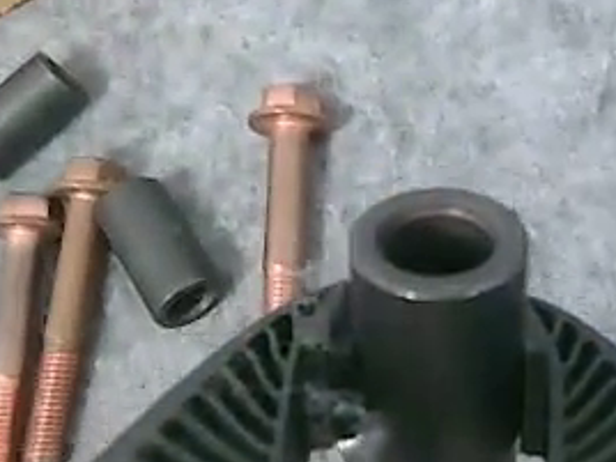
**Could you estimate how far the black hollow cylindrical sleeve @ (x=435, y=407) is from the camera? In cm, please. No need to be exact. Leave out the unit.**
12

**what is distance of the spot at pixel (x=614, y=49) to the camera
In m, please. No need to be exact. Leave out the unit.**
0.24

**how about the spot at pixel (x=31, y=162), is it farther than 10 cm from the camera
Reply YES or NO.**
YES

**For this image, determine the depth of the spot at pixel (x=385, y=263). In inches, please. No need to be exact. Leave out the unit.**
4

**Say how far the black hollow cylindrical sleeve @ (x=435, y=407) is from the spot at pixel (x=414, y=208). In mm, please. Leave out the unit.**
22

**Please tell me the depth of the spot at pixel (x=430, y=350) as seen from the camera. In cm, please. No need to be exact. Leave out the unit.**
11

